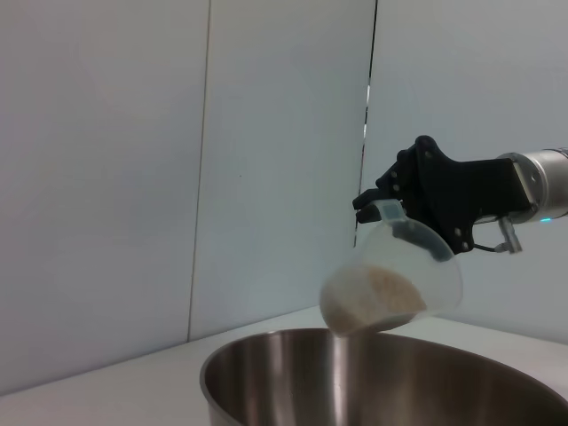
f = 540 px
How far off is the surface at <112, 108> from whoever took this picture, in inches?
The camera is 21.9 in from the surface at <112, 108>.

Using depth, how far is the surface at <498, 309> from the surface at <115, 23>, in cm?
Roughly 69.8 cm.

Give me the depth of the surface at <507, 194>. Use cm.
Roughly 40.9 cm from the viewpoint.

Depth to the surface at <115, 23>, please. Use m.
0.551 m from the camera.

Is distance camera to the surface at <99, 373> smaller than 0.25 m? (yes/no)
no

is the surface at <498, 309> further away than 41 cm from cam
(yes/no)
yes

